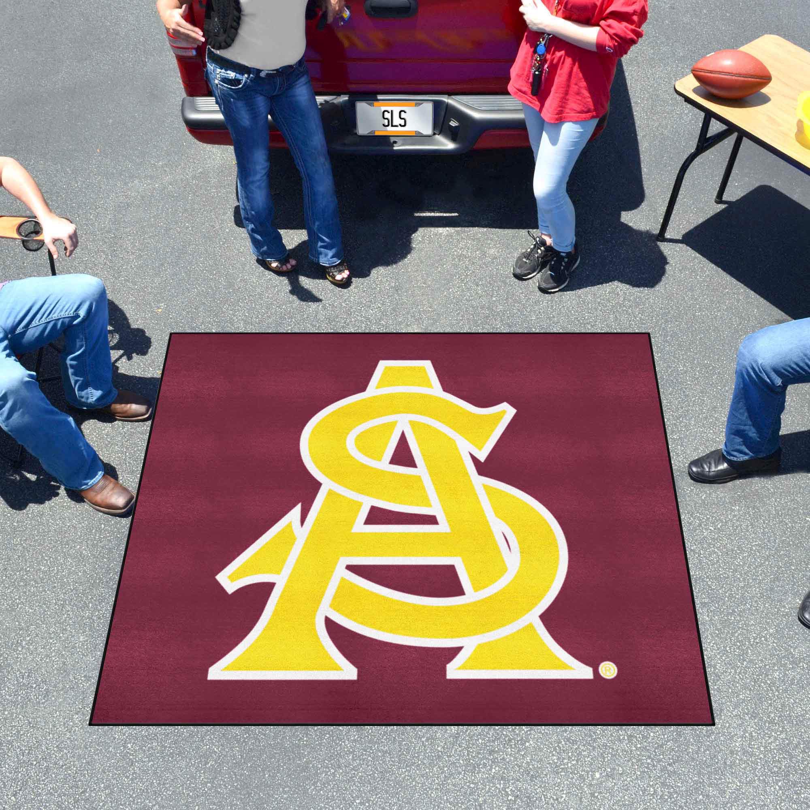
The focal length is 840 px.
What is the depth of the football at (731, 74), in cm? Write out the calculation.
Opposite edges: (691, 74), (771, 74)
Real span ≈ 33.2 cm
Span in the image = 771 − 691 = 80 px
Depth = focal length × real span ÷ span in the image = 840 × 33.2 ÷ 80 = 348.6 cm
